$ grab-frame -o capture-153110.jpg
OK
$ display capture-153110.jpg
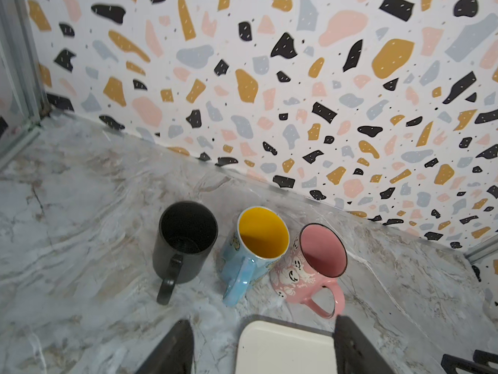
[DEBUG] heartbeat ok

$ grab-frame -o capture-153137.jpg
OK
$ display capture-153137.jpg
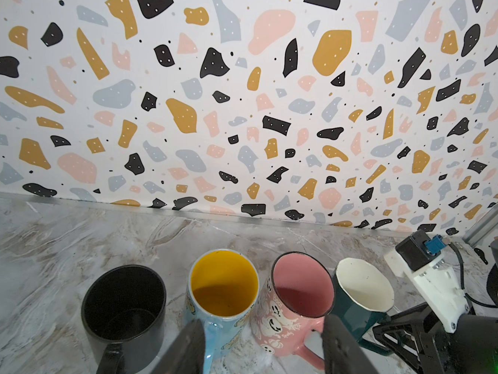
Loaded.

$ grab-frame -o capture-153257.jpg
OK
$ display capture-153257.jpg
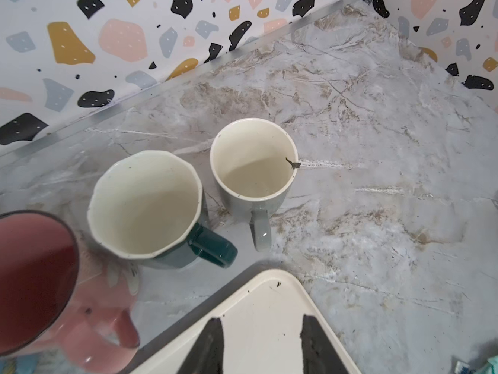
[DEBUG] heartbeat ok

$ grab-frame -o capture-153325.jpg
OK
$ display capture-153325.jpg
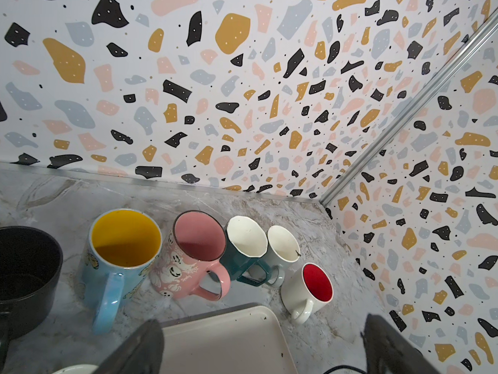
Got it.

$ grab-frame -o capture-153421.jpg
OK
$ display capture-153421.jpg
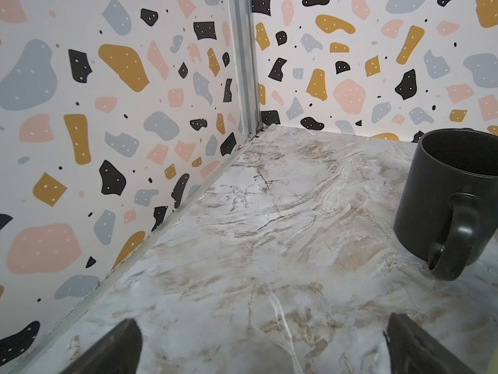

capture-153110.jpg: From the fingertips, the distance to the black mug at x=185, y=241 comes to 361 mm.
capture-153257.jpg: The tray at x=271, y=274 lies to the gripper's right.
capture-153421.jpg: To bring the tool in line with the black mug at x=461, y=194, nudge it right.
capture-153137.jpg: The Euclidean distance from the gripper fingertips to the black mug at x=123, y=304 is 308 mm.
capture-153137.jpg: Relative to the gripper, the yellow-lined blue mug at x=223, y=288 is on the left.
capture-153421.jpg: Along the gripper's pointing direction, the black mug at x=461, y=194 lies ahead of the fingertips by 109 mm.
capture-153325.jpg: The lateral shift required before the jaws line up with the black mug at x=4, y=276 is 318 mm left.
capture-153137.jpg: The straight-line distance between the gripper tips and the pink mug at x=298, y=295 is 308 mm.
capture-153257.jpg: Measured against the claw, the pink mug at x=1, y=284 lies left.
